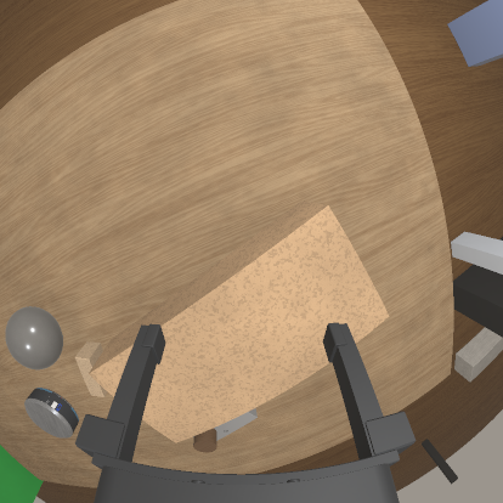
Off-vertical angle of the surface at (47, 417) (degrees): 89
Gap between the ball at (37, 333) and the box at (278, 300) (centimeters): 5.1
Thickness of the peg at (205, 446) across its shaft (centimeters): 2.8
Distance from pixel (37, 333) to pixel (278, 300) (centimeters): 23.5
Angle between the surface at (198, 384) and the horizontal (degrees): 0
